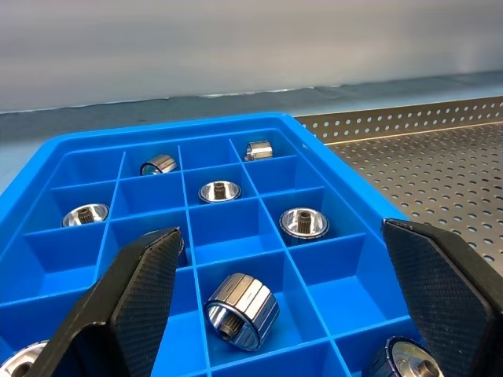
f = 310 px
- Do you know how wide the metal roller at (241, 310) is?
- About 3.6 cm.
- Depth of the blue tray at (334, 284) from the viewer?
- About 22.0 cm.
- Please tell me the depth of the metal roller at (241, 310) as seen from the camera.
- About 16.4 cm.
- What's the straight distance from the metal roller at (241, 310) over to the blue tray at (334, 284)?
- About 8.5 cm.
